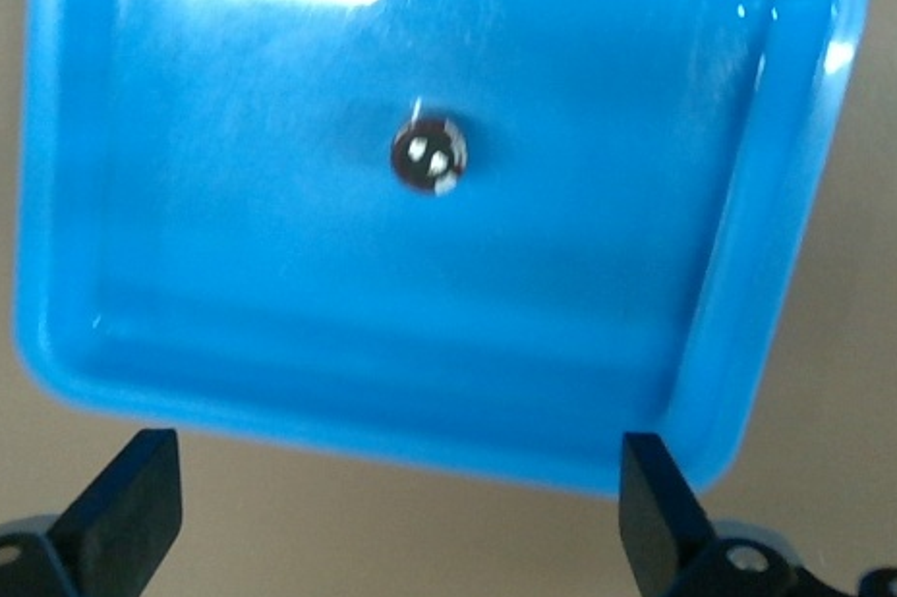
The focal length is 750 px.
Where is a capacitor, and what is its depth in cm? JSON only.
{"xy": [428, 151], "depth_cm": 29.4}
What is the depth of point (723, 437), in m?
0.343
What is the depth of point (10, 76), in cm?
33.5
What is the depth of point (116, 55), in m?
0.332
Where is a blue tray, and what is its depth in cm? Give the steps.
Pixel: (733, 358)
Endpoints: (23, 84), (805, 223)
Size in pixels = √((805 − 23)² + (223 − 84)²) = 794 px
Actual size ≈ 33.5 cm
Depth = focal length × actual size ÷ size in pixels = 750 × 33.5 ÷ 794 = 31.6 cm
